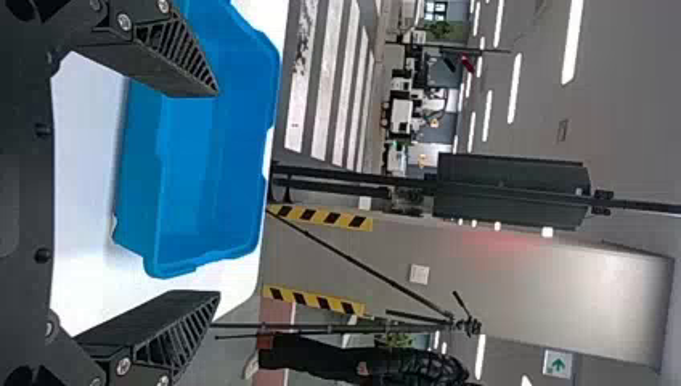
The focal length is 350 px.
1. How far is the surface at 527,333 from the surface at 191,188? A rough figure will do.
My estimate is 99 inches.
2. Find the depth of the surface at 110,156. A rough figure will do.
Roughly 14 inches.
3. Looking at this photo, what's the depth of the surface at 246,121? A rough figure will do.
It's 22 inches away.
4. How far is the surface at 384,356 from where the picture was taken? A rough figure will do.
Around 103 inches.
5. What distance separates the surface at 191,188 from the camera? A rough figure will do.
Depth: 20 inches.
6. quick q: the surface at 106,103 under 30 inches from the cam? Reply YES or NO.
YES
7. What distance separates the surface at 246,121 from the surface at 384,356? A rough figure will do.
It comes to 99 inches.
